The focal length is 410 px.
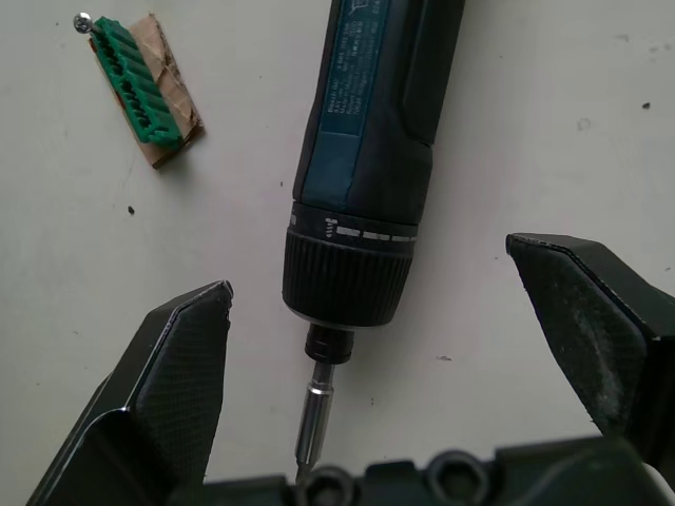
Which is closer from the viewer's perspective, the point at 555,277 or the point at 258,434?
the point at 555,277

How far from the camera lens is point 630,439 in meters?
0.063

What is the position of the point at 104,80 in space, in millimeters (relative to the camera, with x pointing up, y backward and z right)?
(62, -149, -84)

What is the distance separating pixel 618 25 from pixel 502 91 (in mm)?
34

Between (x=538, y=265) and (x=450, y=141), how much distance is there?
5.4 cm

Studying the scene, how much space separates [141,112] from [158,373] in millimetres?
104

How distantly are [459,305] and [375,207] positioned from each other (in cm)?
4.3

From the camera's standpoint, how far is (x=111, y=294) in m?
0.158

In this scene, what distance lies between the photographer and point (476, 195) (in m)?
0.126

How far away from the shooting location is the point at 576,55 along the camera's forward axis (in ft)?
0.381

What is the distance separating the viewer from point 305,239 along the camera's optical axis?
0.116 meters

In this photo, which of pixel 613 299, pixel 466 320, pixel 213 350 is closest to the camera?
pixel 613 299

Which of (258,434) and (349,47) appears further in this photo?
(258,434)

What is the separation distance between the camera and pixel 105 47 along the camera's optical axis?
13.7 centimetres

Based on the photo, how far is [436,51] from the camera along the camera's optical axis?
0.109m

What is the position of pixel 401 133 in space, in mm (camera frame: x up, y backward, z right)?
(32, -111, 17)

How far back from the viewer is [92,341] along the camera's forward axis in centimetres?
16.2

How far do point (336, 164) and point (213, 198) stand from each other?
0.055 metres

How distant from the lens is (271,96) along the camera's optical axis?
13.6 centimetres

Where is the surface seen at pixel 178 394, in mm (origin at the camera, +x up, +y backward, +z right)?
(-25, -71, -27)

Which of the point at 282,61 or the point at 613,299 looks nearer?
the point at 613,299

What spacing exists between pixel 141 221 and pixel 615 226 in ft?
0.511

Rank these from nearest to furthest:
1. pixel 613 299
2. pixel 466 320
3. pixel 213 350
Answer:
1. pixel 613 299
2. pixel 213 350
3. pixel 466 320
